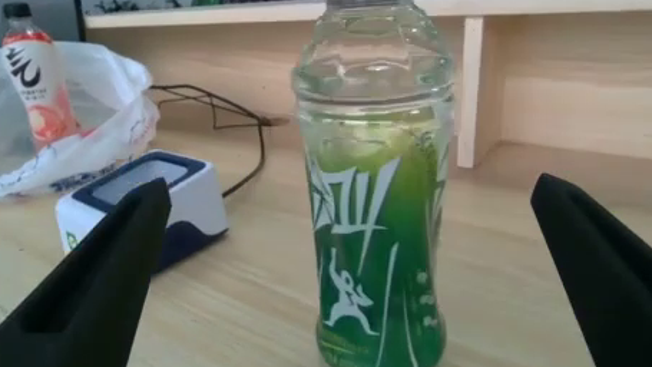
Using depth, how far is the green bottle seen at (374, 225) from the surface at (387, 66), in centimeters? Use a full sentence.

The green bottle seen at (374, 225) and the surface at (387, 66) sit about 6.4 cm from each other.

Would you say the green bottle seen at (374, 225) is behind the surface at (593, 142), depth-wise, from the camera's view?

Nope

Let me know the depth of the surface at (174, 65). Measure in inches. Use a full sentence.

From where the picture was taken, the surface at (174, 65) is about 35.5 in away.

